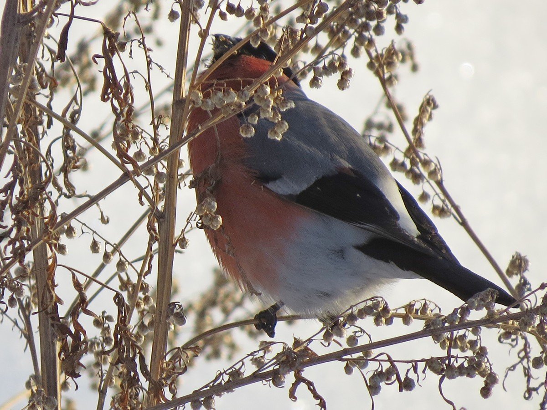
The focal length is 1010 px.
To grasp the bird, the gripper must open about 7.3 cm.
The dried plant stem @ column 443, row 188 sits 37.0 cm from the camera.
